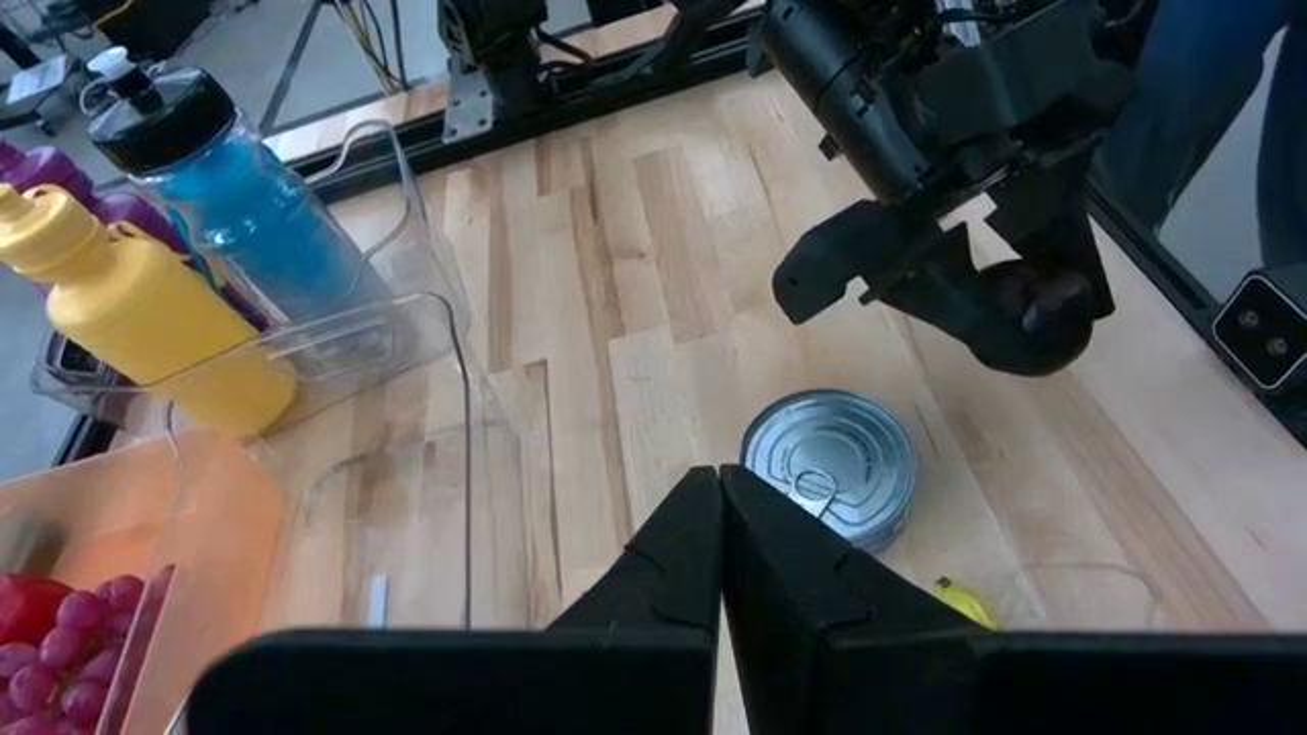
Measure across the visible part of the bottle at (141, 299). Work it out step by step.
Physical size ≈ 7.2 cm
Endpoints: (102, 358), (171, 254)
Size in the image = √((171 - 102)² + (358 - 254)²) = 125 px
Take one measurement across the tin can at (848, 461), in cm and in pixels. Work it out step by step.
Physical size ≈ 8.4 cm
Endpoints: (772, 405), (909, 506)
Size in the image = √((909 - 772)² + (506 - 405)²) = 170 px
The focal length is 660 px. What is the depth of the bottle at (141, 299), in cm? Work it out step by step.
Distance = focal length · physical size / size in the image = 660 · 7.2 / 125 = 38.0 cm
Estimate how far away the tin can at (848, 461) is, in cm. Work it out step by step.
Distance = focal length · physical size / size in the image = 660 · 8.4 / 170 = 32.6 cm
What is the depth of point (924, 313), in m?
0.301
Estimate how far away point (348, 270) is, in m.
0.442
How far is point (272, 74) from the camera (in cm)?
326.1
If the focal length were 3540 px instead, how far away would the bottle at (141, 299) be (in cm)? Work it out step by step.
Distance = focal length · physical size / size in the image = 3540 · 7.2 / 125 = 203.9 cm
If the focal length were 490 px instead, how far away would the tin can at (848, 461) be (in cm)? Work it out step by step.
Distance = focal length · physical size / size in the image = 490 · 8.4 / 170 = 24.2 cm
